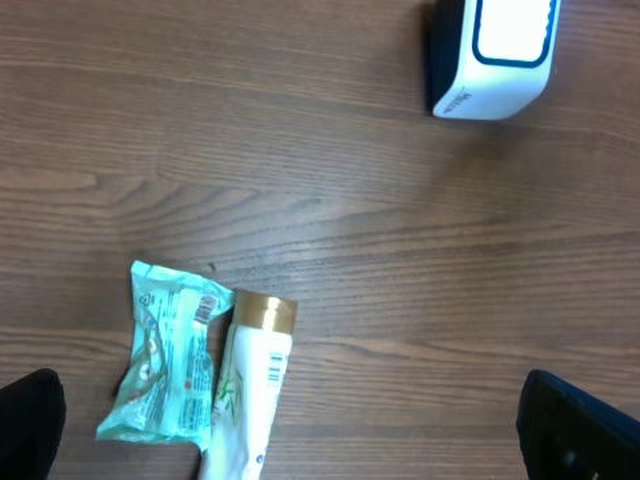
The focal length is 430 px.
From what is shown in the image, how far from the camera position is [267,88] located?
38.0 cm

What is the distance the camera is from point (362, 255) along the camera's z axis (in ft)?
1.27

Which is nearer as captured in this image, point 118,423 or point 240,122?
point 118,423

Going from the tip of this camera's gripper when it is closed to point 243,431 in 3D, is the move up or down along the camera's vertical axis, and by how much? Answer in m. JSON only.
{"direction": "down", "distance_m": 0.099}

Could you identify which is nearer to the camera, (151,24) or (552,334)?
(151,24)

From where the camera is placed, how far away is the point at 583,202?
459mm

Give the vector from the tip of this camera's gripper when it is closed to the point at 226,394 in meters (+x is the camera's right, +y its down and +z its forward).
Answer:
(-0.059, 0.077, 0.212)

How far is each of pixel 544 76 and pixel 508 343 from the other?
0.24 metres

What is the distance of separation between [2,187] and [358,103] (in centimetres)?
30.5

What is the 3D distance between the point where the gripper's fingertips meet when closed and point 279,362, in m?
0.22

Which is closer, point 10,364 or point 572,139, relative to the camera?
point 10,364

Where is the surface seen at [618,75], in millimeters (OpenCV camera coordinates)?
(322, -178, 492)

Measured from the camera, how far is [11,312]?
0.30m

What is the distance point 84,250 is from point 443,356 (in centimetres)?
31.7

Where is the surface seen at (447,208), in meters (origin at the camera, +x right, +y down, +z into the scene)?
(0.118, -0.029, 0.415)

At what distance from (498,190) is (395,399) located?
8.70 inches

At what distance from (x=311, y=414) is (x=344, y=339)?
0.07 meters

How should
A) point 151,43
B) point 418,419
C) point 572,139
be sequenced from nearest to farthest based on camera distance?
point 151,43
point 418,419
point 572,139

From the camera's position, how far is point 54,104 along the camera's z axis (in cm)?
32.9

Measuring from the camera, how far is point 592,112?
1.564 ft

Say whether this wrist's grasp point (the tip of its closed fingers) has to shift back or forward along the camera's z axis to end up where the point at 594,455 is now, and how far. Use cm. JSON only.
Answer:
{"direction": "back", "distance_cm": 1.9}

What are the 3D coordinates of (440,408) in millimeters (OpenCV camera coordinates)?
(106, 149, 389)

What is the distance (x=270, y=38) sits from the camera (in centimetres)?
38.6

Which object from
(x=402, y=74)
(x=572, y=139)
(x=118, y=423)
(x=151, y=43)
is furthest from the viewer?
(x=572, y=139)

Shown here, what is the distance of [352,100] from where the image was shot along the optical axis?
15.81 inches

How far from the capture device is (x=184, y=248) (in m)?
0.34

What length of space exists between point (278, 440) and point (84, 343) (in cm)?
17.0
